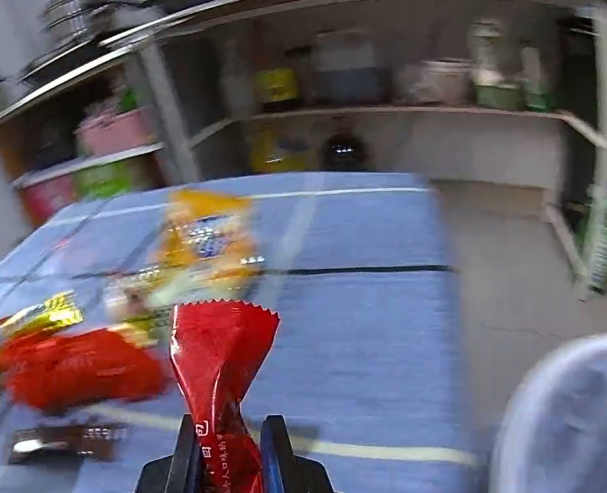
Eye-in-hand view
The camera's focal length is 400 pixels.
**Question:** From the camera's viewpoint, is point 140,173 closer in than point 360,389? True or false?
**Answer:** false

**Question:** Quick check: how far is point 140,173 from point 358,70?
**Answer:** about 27.3 inches

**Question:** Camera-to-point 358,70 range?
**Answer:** about 40.1 inches

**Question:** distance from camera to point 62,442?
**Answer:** about 7.4 inches

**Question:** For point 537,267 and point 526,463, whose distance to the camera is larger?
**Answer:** point 537,267

